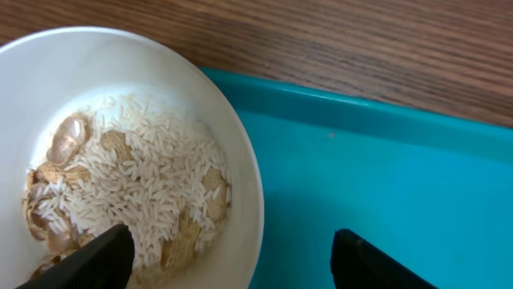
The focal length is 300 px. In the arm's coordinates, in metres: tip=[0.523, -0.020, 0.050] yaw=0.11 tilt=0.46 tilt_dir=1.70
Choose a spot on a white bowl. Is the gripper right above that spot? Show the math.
White bowl: pixel (64, 64)
Where the gripper would land: (231, 214)
Error right in the picture ~ -0.063 m
Error up in the picture ~ 0.059 m
Picture right, in the arm's axes = (cos(yaw), sin(yaw)) = (cos(0.11), sin(0.11)) = (0.994, 0.110)
Picture up, in the arm's axes = (-sin(yaw), cos(yaw)) = (-0.110, 0.994)
Move = error right * picture right + error up * picture up = -0.063 * (0.994, 0.110) + 0.059 * (-0.110, 0.994) = (-0.069, 0.052) m
New position = tip + move = (0.523, -0.020) + (-0.069, 0.052) = (0.454, 0.032) m
Distance to move = sqrt((-0.069)**2 + 0.052**2) = 0.086 m
Lined up (within 0.02 m)? 0.086 >= 0.02, so no
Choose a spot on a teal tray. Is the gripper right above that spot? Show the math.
Teal tray: pixel (402, 174)
Where the gripper would land: (231, 214)
Error right in the picture ~ 0.081 m
Error up in the picture ~ 0.015 m
Picture right, in the arm's axes = (cos(yaw), sin(yaw)) = (cos(0.11), sin(0.11)) = (0.994, 0.110)
Picture up, in the arm's axes = (-sin(yaw), cos(yaw)) = (-0.110, 0.994)
Move = error right * picture right + error up * picture up = 0.081 * (0.994, 0.110) + 0.015 * (-0.110, 0.994) = (0.079, 0.024) m
New position = tip + move = (0.523, -0.020) + (0.079, 0.024) = (0.602, 0.004) m
Distance to move = sqrt(0.079**2 + 0.024**2) = 0.083 m
Lined up (within 0.02 m)? 0.083 >= 0.02, so no
